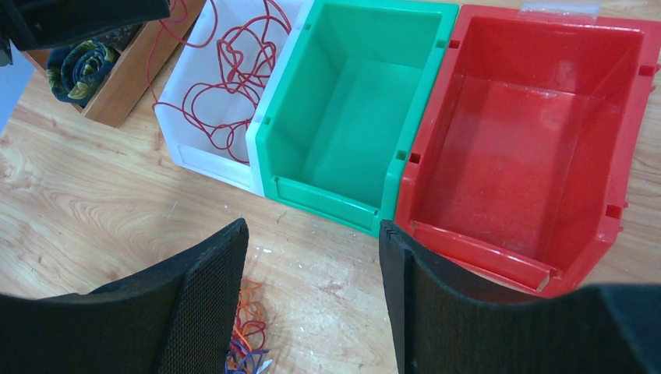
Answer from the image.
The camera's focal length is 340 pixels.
Operator: i need the depth for point x=328, y=248
Robot: About 31.1 centimeters.
Operator: Point x=468, y=185 or point x=37, y=127: which one is farther away from the camera?
Robot: Point x=37, y=127.
Operator: What's the distance from my viewpoint to point x=209, y=33?
Robot: About 33.2 centimeters.
Operator: I'm trying to figure out how much farther back point x=316, y=313 is than point x=188, y=269. Any idea?
Robot: About 21.1 centimeters.
Operator: How far back from the lens is point x=408, y=19?
Robot: About 26.5 centimeters.
Operator: need distance point x=37, y=127 to point x=188, y=269
Robot: About 58.4 centimeters.
Operator: Not the pixel distance, the real one: how far is point x=328, y=248 from point x=209, y=33?
Robot: About 24.3 centimeters.
